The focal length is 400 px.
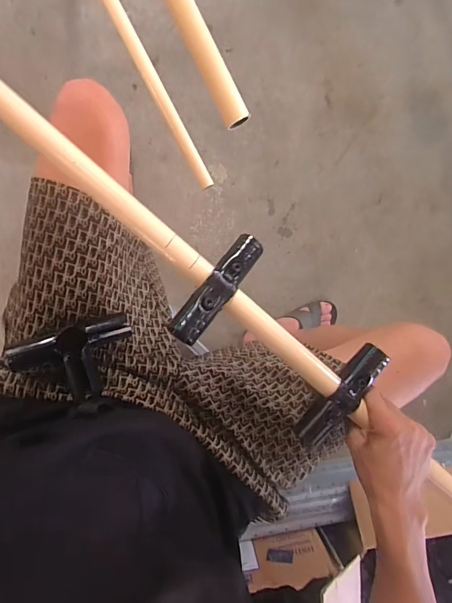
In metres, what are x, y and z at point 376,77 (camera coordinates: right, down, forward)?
(0.381, -0.566, 1.000)

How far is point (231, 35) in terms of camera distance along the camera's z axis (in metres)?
0.94

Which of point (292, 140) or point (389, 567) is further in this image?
point (292, 140)

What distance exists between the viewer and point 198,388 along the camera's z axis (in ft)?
1.65

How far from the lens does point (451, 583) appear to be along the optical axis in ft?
3.03

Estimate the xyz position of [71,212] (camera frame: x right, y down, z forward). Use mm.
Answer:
(-174, -100, 445)

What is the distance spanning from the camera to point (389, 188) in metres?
1.00

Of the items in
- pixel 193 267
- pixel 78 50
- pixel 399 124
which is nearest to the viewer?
pixel 193 267

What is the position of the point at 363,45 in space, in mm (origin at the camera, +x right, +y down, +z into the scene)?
(335, -624, 965)

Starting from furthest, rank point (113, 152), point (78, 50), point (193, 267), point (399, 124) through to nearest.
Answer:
point (399, 124) → point (78, 50) → point (113, 152) → point (193, 267)

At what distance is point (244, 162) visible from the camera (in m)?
0.97

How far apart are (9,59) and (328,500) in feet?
4.01

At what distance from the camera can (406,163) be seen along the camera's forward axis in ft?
3.34

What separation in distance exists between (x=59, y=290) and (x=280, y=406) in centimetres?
31.5

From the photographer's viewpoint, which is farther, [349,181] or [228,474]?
[349,181]

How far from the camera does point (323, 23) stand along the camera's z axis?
3.105ft

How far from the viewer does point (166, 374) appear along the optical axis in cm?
49.9

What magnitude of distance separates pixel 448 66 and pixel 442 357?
3.001 ft

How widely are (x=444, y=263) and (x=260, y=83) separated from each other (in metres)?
0.67

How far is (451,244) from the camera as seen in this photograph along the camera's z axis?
1055mm

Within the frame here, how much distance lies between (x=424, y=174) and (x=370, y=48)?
1.108 ft

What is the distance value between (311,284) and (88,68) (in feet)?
2.43
